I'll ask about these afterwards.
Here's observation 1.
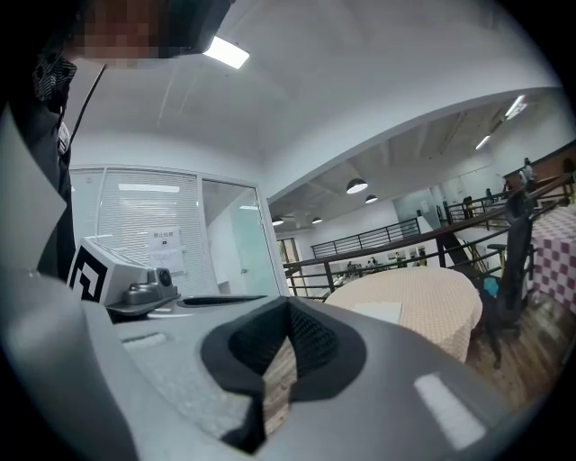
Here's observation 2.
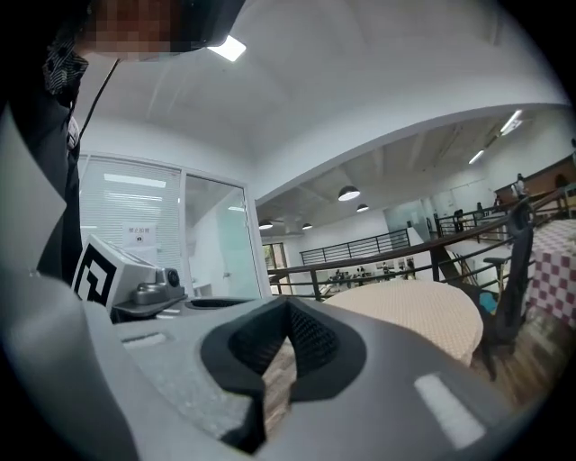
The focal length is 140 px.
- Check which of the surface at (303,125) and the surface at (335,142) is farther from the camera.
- the surface at (303,125)
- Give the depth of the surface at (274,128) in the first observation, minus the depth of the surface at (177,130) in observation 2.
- 1.1 metres
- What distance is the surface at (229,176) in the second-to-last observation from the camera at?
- 2.0 metres
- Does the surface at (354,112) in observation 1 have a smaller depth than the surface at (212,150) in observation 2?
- yes
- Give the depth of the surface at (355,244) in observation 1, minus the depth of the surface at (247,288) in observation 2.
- 6.2 metres
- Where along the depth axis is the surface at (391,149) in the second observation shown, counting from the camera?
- 4.1 metres
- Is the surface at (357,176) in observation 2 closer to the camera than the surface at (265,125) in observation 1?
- no
